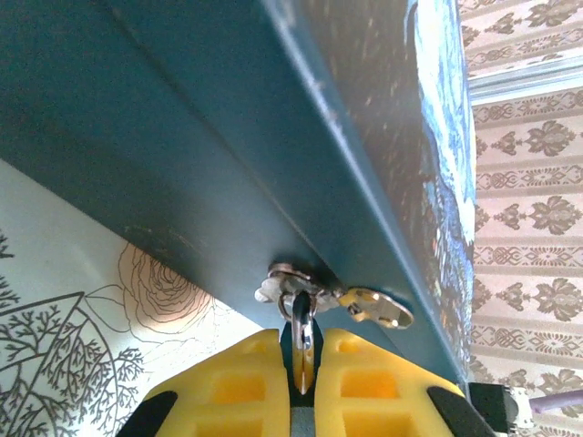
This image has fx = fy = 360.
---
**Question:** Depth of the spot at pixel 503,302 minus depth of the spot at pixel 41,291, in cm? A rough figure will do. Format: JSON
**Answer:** {"result_cm": 53}

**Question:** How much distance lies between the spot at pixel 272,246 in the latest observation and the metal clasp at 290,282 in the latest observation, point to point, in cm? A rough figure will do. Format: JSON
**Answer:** {"result_cm": 1}

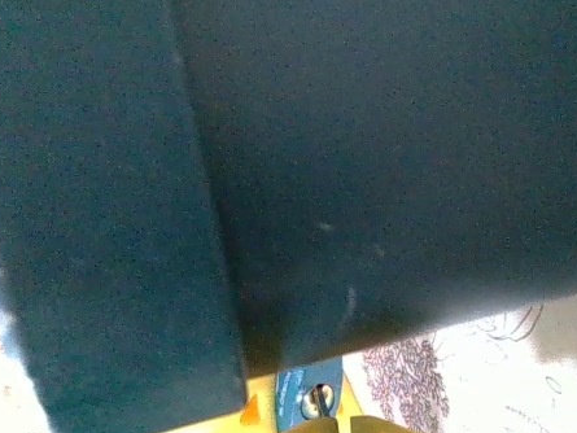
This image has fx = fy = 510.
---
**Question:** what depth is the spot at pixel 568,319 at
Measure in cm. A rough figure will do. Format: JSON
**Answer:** {"result_cm": 8}

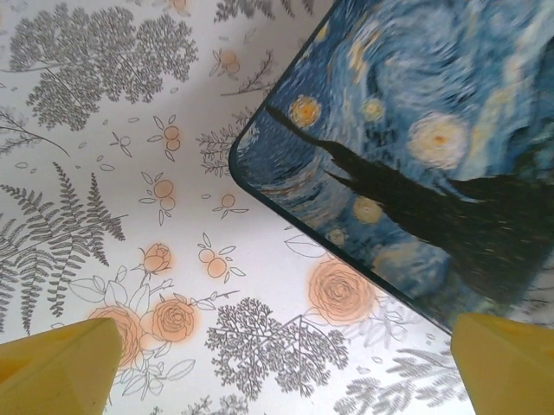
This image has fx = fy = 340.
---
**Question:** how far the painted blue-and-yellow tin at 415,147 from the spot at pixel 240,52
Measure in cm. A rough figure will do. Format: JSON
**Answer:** {"result_cm": 14}

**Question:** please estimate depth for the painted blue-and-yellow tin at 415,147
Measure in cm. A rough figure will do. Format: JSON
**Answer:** {"result_cm": 13}

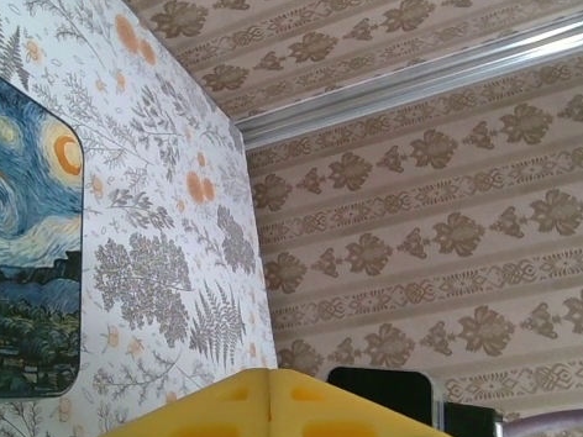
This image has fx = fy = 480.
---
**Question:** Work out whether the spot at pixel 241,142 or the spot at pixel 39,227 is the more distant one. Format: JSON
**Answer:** {"result": "spot at pixel 241,142"}

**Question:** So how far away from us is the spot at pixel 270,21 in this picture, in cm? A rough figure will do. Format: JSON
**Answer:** {"result_cm": 62}

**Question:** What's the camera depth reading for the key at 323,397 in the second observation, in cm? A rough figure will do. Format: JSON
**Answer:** {"result_cm": 11}

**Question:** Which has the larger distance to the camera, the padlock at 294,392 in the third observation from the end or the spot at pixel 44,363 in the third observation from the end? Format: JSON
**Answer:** {"result": "padlock at 294,392 in the third observation from the end"}

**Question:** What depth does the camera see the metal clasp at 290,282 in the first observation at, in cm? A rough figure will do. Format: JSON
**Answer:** {"result_cm": 8}

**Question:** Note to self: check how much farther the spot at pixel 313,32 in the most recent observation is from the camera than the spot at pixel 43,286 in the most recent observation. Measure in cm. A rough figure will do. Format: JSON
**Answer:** {"result_cm": 47}

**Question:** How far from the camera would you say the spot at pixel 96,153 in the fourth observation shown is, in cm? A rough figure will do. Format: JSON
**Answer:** {"result_cm": 38}

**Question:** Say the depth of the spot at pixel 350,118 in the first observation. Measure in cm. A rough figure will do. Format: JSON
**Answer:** {"result_cm": 4}

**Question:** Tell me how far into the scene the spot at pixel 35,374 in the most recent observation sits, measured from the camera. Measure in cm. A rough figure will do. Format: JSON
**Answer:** {"result_cm": 18}

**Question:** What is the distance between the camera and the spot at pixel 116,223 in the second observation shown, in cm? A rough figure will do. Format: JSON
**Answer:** {"result_cm": 5}

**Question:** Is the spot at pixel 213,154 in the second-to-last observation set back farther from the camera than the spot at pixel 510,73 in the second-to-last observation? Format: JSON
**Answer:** {"result": true}

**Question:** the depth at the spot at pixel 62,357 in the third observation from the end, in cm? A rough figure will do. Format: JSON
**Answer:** {"result_cm": 5}

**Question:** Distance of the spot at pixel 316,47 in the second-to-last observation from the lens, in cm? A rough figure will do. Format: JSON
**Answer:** {"result_cm": 14}

